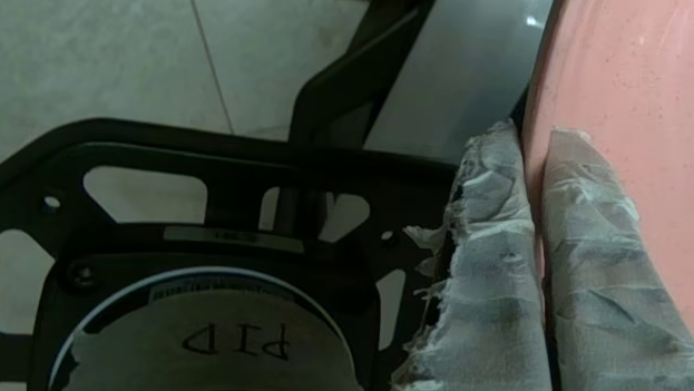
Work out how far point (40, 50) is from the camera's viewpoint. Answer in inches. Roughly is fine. 27 inches.
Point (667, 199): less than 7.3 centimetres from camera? Nope.
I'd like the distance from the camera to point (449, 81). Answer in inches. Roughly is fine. 19 inches.
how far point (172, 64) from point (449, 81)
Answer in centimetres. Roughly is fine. 32 centimetres.
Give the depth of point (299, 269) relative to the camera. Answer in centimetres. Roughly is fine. 24 centimetres.
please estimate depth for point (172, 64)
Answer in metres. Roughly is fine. 0.70 metres.
